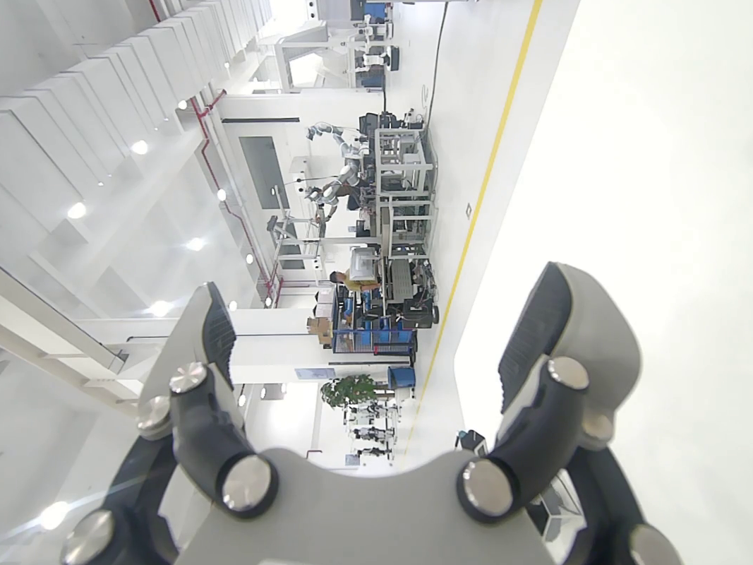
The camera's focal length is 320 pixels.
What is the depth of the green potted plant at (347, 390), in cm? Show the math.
Real span ~ 107.9 cm
Endpoints: (323, 397), (374, 384)
Span in pixels = sqrt((374 - 323)**2 + (397 - 384)**2) = 53 px
Depth = focal length * real span / span in pixels = 320 * 107.9 / 53 = 651.5 cm
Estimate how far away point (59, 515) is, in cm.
404.5
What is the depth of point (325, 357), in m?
5.754
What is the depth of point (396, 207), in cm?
465.1
